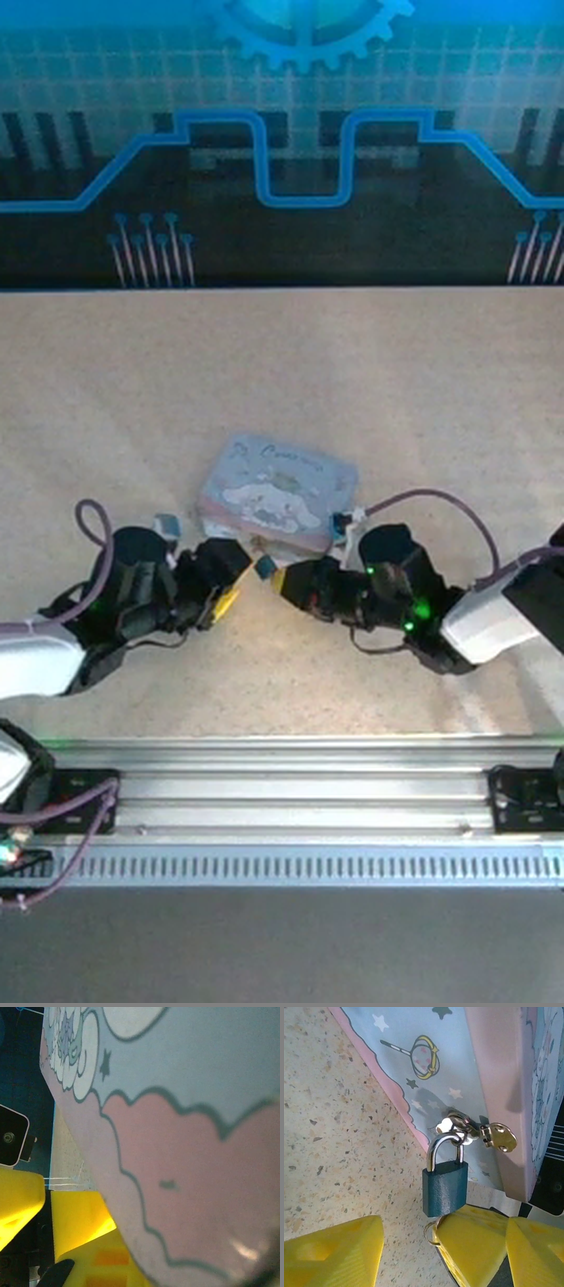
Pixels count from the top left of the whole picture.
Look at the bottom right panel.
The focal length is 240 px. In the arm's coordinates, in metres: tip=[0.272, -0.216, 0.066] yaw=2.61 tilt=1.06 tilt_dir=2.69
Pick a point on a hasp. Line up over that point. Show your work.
Hasp: at (456, 1125)
Going straight down, the gripper lands at: (348, 1188)
Gap right in the picture: about 0.032 m
Gap up in the picture: about 0.030 m
Picture right, in the arm's axes = (cos(yaw), sin(yaw)) = (cos(2.61), sin(2.61)) = (-0.862, 0.507)
Picture up, in the arm's axes = (-sin(yaw), cos(yaw)) = (-0.507, -0.862)
Move = gap right * picture right + gap up * picture up = 0.032 * (-0.862, 0.507) + 0.030 * (-0.507, -0.862) = (-0.043, -0.010) m
Goal = tip + move = (0.272, -0.216) + (-0.043, -0.010) = (0.229, -0.226) m
Distance to move = sqrt((-0.043)^2 + (-0.010)^2) = 0.044 m
Lined up before moving (within 0.02 m)? 0.044 >= 0.02, so no
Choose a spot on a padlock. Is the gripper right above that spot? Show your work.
Padlock: at (445, 1189)
Going straight down, the gripper lands at: (348, 1188)
Gap right in the picture: about 0.020 m
Gap up in the picture: about 0.001 m
Picture right, in the arm's axes = (cos(yaw), sin(yaw)) = (cos(2.61), sin(2.61)) = (-0.862, 0.507)
Picture up, in the arm's axes = (-sin(yaw), cos(yaw)) = (-0.507, -0.862)
Move = gap right * picture right + gap up * picture up = 0.020 * (-0.862, 0.507) + 0.001 * (-0.507, -0.862) = (-0.018, 0.009) m
Goal = tip + move = (0.272, -0.216) + (-0.018, 0.009) = (0.254, -0.207) m
Distance to move = sqrt((-0.018)^2 + 0.009^2) = 0.02012 m
Lined up (within 0.02 m)? 0.02012 >= 0.02, so no
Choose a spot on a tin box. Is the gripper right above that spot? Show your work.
Tin box: at (489, 1064)
Going straight down, the gripper lands at: (348, 1188)
Gap right in the picture: about 0.013 m
Gap up in the picture: about 0.061 m
Picture right, in the arm's axes = (cos(yaw), sin(yaw)) = (cos(2.61), sin(2.61)) = (-0.862, 0.507)
Picture up, in the arm's axes = (-sin(yaw), cos(yaw)) = (-0.507, -0.862)
Move = gap right * picture right + gap up * picture up = 0.013 * (-0.862, 0.507) + 0.061 * (-0.507, -0.862) = (-0.042, -0.046) m
Goal = tip + move = (0.272, -0.216) + (-0.042, -0.046) = (0.230, -0.262) m
Distance to move = sqrt((-0.042)^2 + (-0.046)^2) = 0.062 m
Lined up (within 0.02 m)? 0.062 >= 0.02, so no
